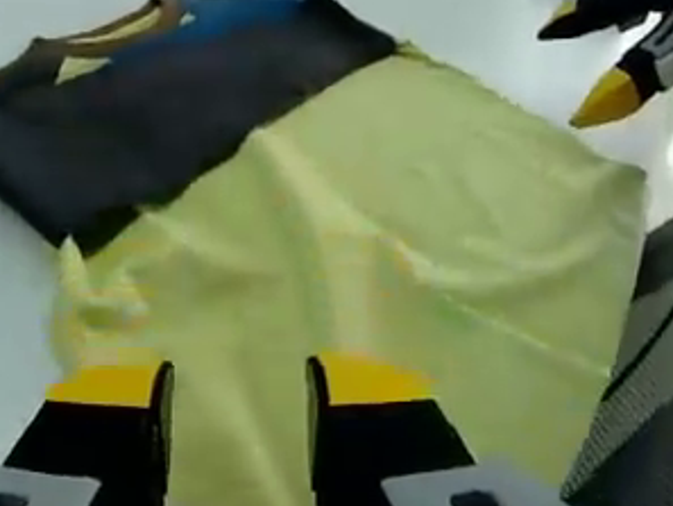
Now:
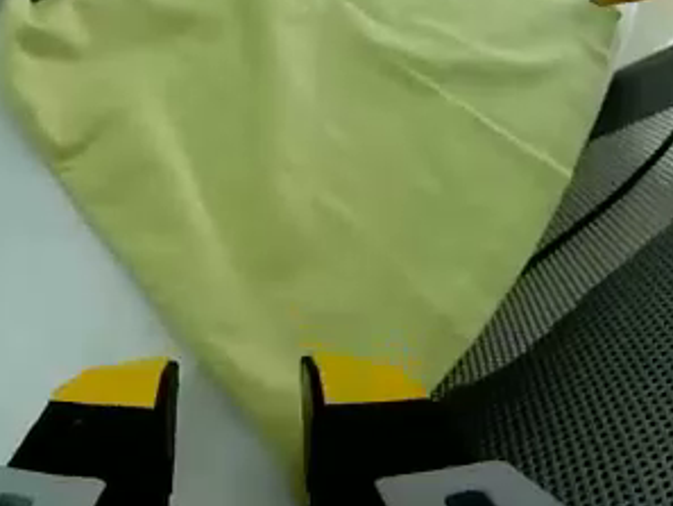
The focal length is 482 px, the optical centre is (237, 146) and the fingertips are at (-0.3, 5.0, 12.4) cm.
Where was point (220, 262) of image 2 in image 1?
out of view
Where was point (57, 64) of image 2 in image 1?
[118, 337]
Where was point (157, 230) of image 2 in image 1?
[230, 492]
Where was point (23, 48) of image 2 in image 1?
[84, 323]
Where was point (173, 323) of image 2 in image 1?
out of view
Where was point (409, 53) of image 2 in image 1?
[455, 286]
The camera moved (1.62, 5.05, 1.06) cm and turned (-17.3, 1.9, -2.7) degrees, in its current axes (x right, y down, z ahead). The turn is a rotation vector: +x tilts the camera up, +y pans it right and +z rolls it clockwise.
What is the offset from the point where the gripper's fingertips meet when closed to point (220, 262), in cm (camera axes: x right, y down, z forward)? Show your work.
In image 1: out of view, so can't triangulate
Depth by eye ~ 15.3 cm
Right of the camera = (x - centre x) * depth / focal length = (220 - 237) * 15.3 / 482 = -0.5 cm
Down from the camera = (y - centre y) * depth / focal length = (262 - 146) * 15.3 / 482 = 3.7 cm
From the fingertips = (right, down, depth) - fingertips = (-0.5, 3.7, 15.3) - (-0.3, 5.0, 12.4) = (-0.2, -1.3, 2.9) cm
Is that point where the fingertips would close? no
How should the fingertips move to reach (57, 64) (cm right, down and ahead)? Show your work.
In image 1: (118, 337)
Lens distortion: too large to triangulate
Depth by eye ~ 18.1 cm
Right of the camera ~ -7.2 cm
Down from the camera ~ -3.3 cm
From the fingertips = (right, down, depth) - fingertips = (-7.2, -3.3, 18.1) - (-0.3, 5.0, 12.4) = (-6.9, -8.3, 5.7) cm
Is that point where the fingertips would close? no
